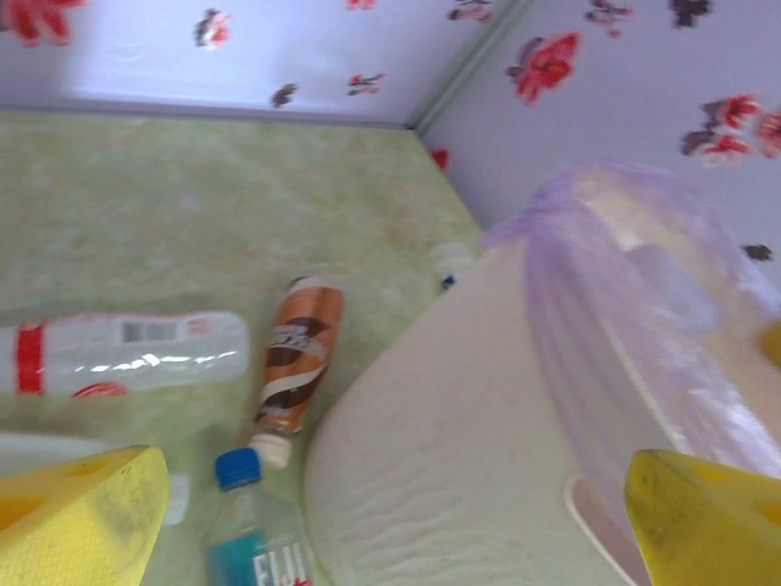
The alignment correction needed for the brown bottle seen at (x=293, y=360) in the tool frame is 3 in left and 7 in down.
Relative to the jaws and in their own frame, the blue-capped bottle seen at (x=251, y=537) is 4 in left, 8 in down and 5 in forward.
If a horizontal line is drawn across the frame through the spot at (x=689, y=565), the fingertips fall above it.
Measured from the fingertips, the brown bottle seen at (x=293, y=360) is 12 in away.
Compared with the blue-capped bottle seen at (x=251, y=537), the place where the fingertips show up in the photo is higher.
